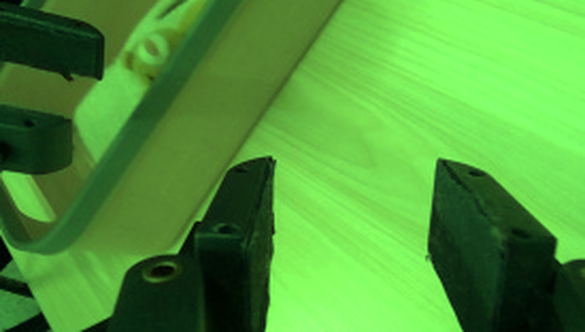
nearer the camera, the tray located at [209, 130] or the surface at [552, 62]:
the surface at [552, 62]
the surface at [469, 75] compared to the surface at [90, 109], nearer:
the surface at [469, 75]
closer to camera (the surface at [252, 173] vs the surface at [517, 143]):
the surface at [252, 173]
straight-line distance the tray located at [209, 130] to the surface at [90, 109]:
116 millimetres
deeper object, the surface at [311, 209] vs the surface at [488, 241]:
the surface at [311, 209]
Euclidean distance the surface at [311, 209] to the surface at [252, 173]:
182 millimetres
